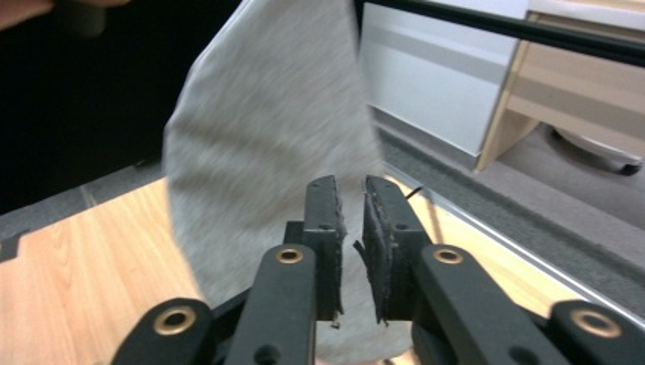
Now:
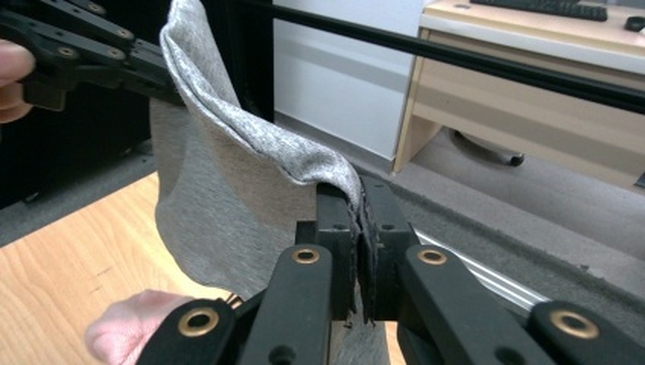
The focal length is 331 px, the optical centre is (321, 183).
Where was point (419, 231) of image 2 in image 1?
[501, 234]
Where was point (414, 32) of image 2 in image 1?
[521, 16]
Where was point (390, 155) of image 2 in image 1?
[474, 151]
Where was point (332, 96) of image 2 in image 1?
[417, 86]
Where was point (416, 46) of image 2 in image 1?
[522, 29]
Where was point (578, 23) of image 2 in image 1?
out of view
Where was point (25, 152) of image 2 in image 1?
[140, 122]
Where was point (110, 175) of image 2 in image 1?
hidden
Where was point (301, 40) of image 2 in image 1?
[392, 27]
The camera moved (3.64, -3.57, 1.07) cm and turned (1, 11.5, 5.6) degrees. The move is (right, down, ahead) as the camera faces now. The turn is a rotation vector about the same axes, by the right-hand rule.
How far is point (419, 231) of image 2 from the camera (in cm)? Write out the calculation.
Match in image 1: (501, 234)
Lens distortion: small
Without the rotation = (501, 234) rotated by (-1, -11.5, -5.6) degrees = (427, 222)
Shift in y = 222 − 231 = -9 px, too small to triangulate
Estimated depth ≈ 130.6 cm
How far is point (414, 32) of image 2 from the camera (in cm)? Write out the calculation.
Match in image 1: (521, 16)
Lens distortion: small
Without the rotation = (521, 16) rotated by (-1, -11.5, -5.6) degrees = (423, 23)
Shift in x = 423 − 414 = 9 px, too small to triangulate
Estimated depth ≈ 116.9 cm
